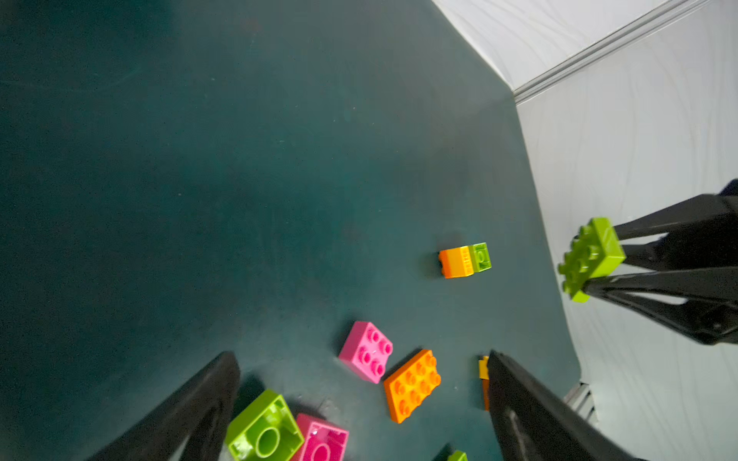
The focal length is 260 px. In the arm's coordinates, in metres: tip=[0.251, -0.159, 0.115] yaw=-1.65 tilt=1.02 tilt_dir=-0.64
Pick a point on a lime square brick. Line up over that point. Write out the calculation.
Lime square brick: at (595, 255)
Going straight down, the gripper lands at: (265, 349)
Error right in the image ≈ 0.154 m
Error up in the image ≈ 0.053 m
Image right, in the arm's axes = (cos(yaw), sin(yaw)) = (cos(-1.65), sin(-1.65)) = (-0.079, -0.997)
Image up, in the arm's axes = (-sin(yaw), cos(yaw)) = (0.997, -0.079)
Move = error right × image right + error up × image up = 0.154 × (-0.079, -0.997) + 0.053 × (0.997, -0.079) = (0.041, -0.158) m
Goal = tip + move = (0.251, -0.159) + (0.041, -0.158) = (0.292, -0.317) m
Distance to move = √(0.041² + (-0.158)²) = 0.163 m
Lined up before moving (within 0.02 m)? 0.163 ≥ 0.02, so no
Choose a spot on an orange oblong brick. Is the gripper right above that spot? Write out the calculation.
Orange oblong brick: at (413, 381)
Going straight down, the gripper lands at: (265, 349)
Error right in the image ≈ 0.132 m
Error up in the image ≈ -0.032 m
Image right, in the arm's axes = (cos(yaw), sin(yaw)) = (cos(-1.65), sin(-1.65)) = (-0.079, -0.997)
Image up, in the arm's axes = (-sin(yaw), cos(yaw)) = (0.997, -0.079)
Move = error right × image right + error up × image up = 0.132 × (-0.079, -0.997) + (-0.032) × (0.997, -0.079) = (-0.042, -0.129) m
Goal = tip + move = (0.251, -0.159) + (-0.042, -0.129) = (0.209, -0.288) m
Distance to move = √((-0.042)² + (-0.129)²) = 0.136 m
Lined up (within 0.02 m)? 0.136 ≥ 0.02, so no
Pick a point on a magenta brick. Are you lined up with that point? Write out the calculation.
Magenta brick: at (367, 346)
Going straight down, the gripper lands at: (265, 349)
Error right in the image ≈ 0.073 m
Error up in the image ≈ -0.001 m
Image right, in the arm's axes = (cos(yaw), sin(yaw)) = (cos(-1.65), sin(-1.65)) = (-0.079, -0.997)
Image up, in the arm's axes = (-sin(yaw), cos(yaw)) = (0.997, -0.079)
Move = error right × image right + error up × image up = 0.073 × (-0.079, -0.997) + (-0.001) × (0.997, -0.079) = (-0.007, -0.073) m
Goal = tip + move = (0.251, -0.159) + (-0.007, -0.073) = (0.244, -0.232) m
Distance to move = √((-0.007)² + (-0.073)²) = 0.073 m
Lined up (within 0.02 m)? 0.073 ≥ 0.02, so no
